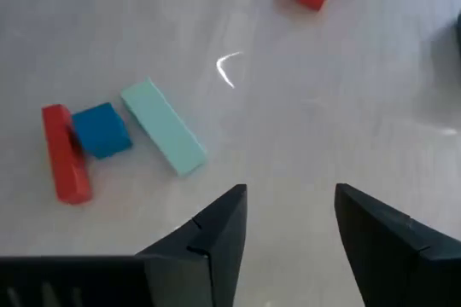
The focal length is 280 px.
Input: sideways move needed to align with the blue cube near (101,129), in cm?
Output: 13.9 cm to the left.
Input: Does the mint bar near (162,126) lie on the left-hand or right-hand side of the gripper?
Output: Left.
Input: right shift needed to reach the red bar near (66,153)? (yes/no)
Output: No.
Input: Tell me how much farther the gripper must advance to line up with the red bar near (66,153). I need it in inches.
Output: 3.6 in.
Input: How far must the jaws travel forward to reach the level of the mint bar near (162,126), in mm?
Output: 130 mm.
